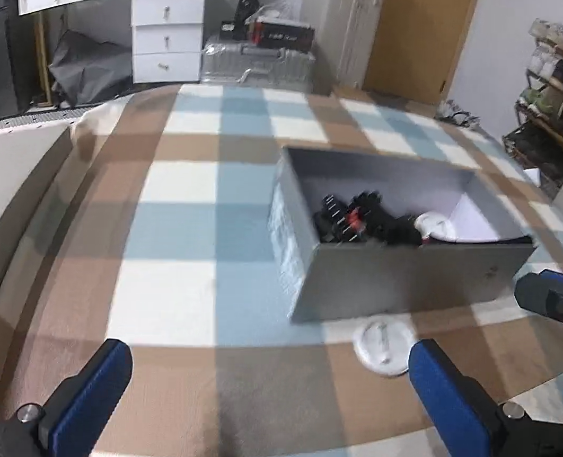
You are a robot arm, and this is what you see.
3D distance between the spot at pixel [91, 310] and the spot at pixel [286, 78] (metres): 1.346
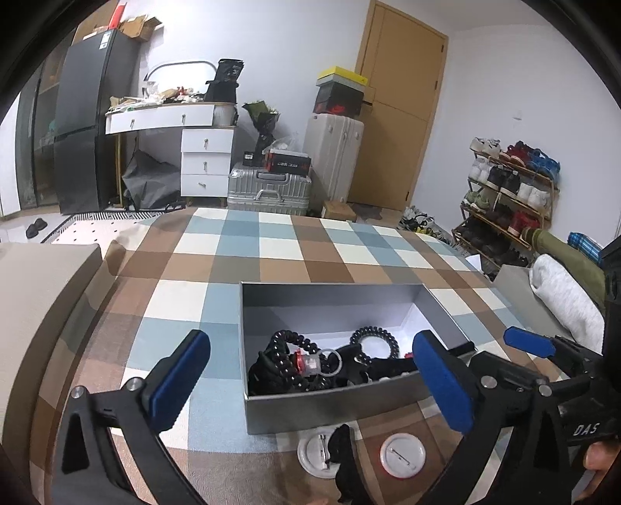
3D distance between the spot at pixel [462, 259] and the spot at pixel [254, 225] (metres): 0.491
